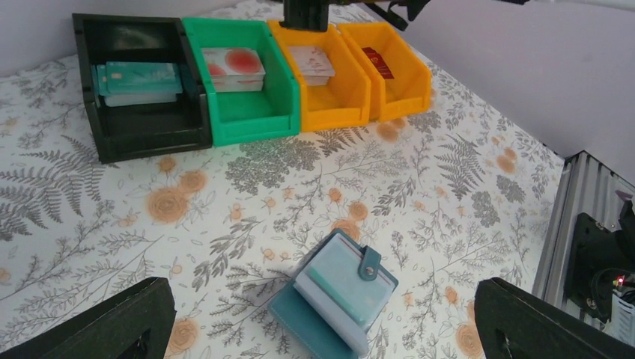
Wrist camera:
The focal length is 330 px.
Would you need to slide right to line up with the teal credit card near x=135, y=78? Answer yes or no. No
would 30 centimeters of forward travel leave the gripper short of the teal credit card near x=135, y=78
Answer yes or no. Yes
